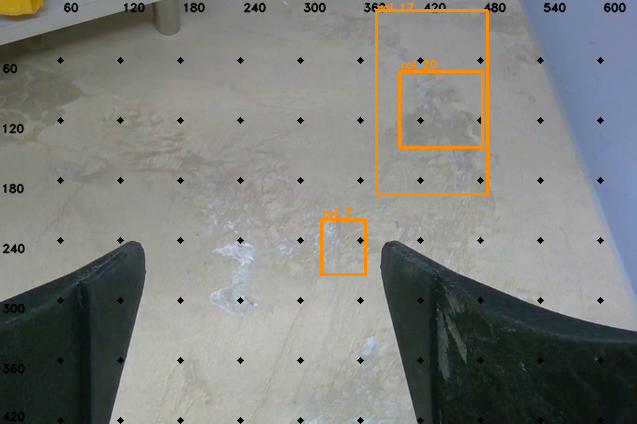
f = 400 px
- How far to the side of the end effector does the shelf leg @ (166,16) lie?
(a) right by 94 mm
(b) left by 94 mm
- b
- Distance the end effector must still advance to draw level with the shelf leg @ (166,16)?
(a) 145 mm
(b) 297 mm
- b
